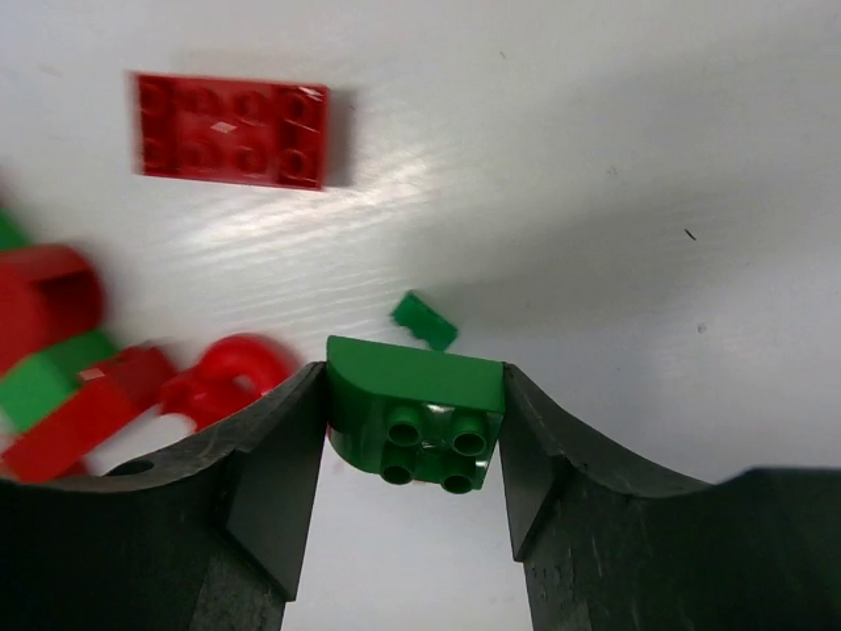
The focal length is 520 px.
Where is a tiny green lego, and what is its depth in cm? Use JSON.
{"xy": [413, 314], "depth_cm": 18.5}
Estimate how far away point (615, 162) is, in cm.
16.8
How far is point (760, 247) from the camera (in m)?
0.169
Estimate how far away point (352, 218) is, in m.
0.182
